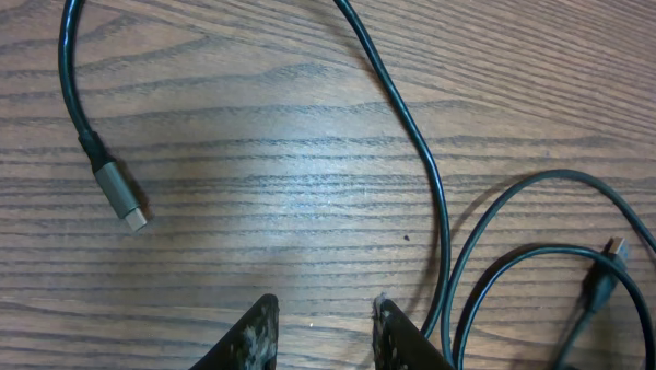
Out of the spot at column 473, row 219 and the spot at column 82, row 93, the one further from the camera is the spot at column 473, row 219.
In camera coordinates, the spot at column 92, row 51 has a depth of 147 mm.
The spot at column 2, row 244 sits 137 mm from the camera.
Of the spot at column 416, row 363 and the spot at column 125, row 281, the one farther from the camera is the spot at column 125, row 281.
The camera is separated from the spot at column 652, row 200 by 225 mm.
Straight-line distance, the spot at column 125, row 281 to the spot at column 2, row 244: 46 mm.
The spot at column 473, row 219 and the spot at column 416, row 363 sit about 146 mm from each other.
